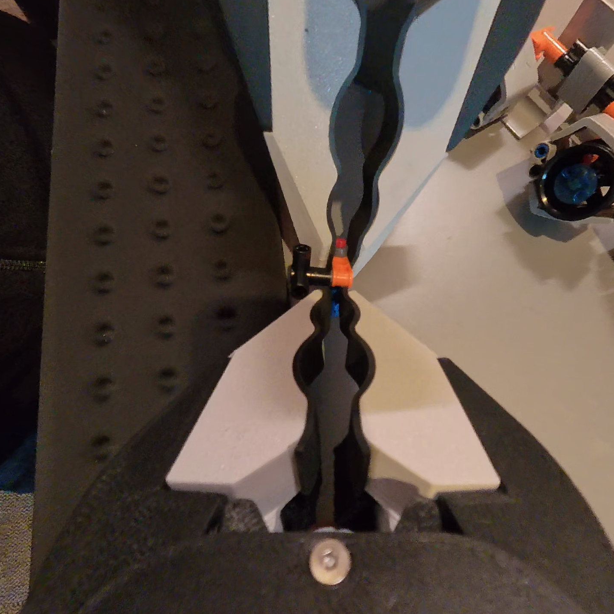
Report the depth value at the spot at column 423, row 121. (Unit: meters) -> 0.113 m
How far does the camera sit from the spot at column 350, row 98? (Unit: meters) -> 0.195 m
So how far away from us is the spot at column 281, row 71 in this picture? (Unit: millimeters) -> 103 mm
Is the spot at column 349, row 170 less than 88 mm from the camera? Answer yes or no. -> no
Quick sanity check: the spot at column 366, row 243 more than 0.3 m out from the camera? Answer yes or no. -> no
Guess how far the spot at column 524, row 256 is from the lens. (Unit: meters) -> 0.165 m
